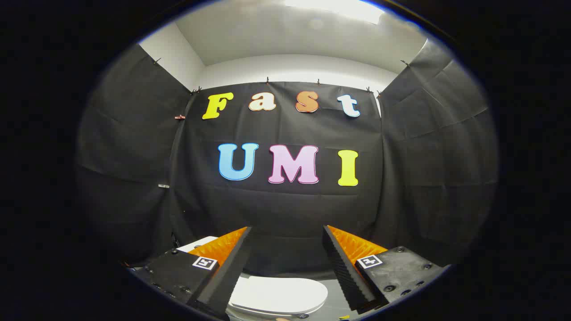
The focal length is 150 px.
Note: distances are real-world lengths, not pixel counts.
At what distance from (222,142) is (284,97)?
2.442ft

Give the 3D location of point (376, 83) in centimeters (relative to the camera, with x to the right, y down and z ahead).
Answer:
(121.3, -133.0, 145.3)

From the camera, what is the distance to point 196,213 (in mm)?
909

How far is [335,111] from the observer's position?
121.2 cm

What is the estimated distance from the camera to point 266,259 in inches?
33.70

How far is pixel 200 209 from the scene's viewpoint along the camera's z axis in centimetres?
91.8

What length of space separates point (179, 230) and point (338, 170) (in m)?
1.424

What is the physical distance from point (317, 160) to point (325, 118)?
464mm

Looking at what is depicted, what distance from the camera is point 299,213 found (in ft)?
3.078

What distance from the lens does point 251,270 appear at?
2.704 feet

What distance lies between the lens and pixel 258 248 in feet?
2.870

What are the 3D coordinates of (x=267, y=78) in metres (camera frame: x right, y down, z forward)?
(-0.244, -1.133, 1.355)

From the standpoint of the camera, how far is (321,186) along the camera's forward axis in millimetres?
988

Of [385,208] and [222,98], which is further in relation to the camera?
[222,98]

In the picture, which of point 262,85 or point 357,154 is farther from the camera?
point 262,85

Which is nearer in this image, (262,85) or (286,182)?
(286,182)

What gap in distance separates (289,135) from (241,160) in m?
0.426
